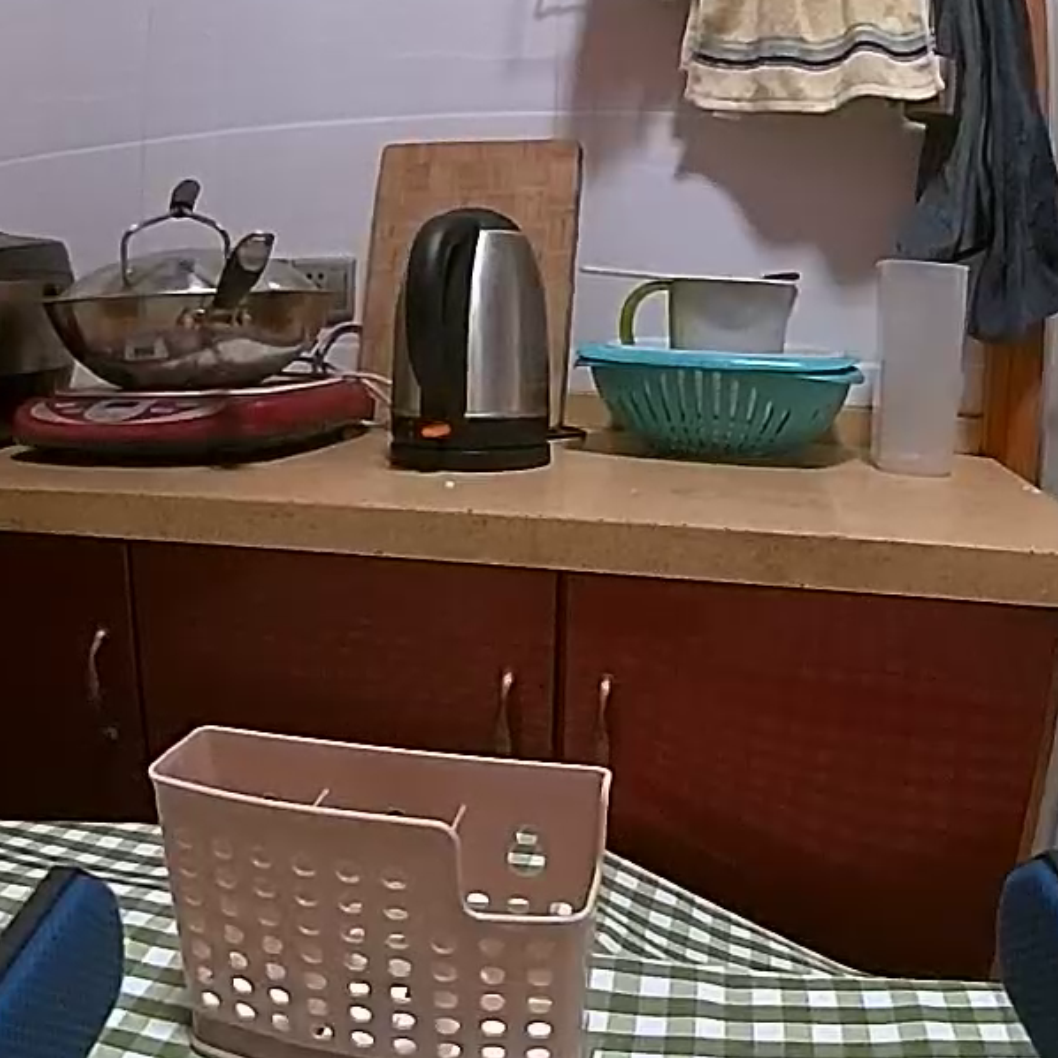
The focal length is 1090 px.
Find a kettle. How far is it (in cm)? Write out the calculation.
Pixel: (473, 303)
Opposite edges: (393, 338), (545, 338)
Span in the image = 545 − 393 = 152 px
Physical span ≈ 13.5 cm
Distance from the camera = focal length × physical span ÷ span in the image = 1090 × 13.5 ÷ 152 = 96.8 cm
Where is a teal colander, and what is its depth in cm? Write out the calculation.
Pixel: (680, 398)
Opposite edges: (601, 398), (838, 410)
Span in the image = √((838 − 601)² + (410 − 398)²) = 237 px
Physical span ≈ 23.1 cm
Distance from the camera = focal length × physical span ÷ span in the image = 1090 × 23.1 ÷ 237 = 106.2 cm
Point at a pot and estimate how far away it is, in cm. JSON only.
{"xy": [188, 319], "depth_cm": 97.3}
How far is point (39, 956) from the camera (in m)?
0.094
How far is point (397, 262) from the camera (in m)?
1.281
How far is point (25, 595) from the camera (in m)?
0.873
